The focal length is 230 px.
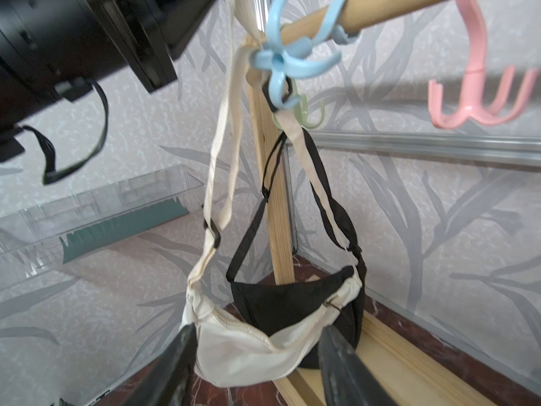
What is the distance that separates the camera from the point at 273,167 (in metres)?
0.420

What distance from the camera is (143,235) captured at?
0.529m

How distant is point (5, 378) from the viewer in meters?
0.418

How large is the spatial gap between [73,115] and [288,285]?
533 millimetres

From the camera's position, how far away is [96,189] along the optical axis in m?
0.447

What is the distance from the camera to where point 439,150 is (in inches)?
15.81

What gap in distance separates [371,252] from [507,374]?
30.2cm

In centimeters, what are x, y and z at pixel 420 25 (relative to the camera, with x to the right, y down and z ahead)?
(24.0, -26.6, 38.6)

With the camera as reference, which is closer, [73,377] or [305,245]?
[73,377]

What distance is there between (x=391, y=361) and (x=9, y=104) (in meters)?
0.633

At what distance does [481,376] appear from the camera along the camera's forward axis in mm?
444

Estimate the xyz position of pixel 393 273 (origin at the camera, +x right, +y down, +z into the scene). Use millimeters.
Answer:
(304, 165, 591)

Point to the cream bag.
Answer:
(238, 347)

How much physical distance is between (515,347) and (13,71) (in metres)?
0.748

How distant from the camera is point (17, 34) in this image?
0.111m

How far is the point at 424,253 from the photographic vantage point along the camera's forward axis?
0.516 meters

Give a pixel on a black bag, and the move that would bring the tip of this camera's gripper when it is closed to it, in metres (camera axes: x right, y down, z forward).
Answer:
(283, 302), offset (0.033, 0.152, 0.407)

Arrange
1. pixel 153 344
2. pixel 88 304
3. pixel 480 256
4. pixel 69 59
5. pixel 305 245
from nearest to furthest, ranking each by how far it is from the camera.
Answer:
pixel 69 59 < pixel 480 256 < pixel 88 304 < pixel 153 344 < pixel 305 245

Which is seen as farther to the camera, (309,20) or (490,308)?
(490,308)
